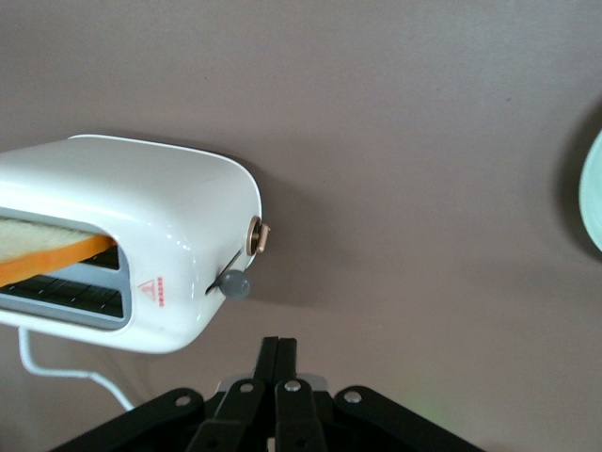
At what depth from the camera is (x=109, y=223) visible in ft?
0.757

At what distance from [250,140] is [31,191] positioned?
18.8 cm

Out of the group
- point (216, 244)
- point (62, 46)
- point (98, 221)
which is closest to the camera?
point (98, 221)

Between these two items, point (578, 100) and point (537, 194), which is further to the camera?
point (537, 194)

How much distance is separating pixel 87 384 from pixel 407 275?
1.588 ft

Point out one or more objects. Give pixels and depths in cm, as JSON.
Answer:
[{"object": "small grey knob-like toaster button", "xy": [235, 283], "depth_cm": 26.2}]

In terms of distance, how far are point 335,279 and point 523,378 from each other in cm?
24.5

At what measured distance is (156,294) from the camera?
24.5cm

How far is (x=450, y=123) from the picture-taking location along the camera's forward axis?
328 mm

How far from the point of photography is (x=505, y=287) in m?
0.375

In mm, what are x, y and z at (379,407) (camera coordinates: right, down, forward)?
(20, 49, 98)

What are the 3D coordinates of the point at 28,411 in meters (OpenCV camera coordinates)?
(-0.435, 0.289, 0.566)

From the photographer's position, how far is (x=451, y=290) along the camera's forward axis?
0.386 m

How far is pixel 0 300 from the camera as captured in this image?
27.7cm

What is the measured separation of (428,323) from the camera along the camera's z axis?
0.404 meters

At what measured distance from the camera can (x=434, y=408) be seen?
17.53 inches

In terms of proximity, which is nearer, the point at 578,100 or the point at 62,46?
the point at 578,100

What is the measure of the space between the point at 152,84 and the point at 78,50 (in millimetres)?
80
